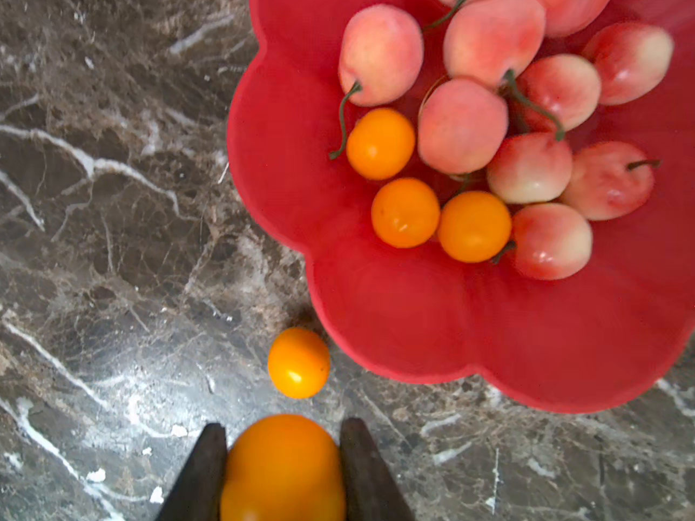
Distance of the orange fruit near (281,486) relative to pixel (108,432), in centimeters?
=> 19
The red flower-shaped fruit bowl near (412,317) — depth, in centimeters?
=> 18
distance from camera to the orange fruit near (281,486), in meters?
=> 0.08
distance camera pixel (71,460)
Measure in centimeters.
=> 20
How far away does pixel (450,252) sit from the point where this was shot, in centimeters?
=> 20
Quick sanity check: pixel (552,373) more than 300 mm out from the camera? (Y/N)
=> N
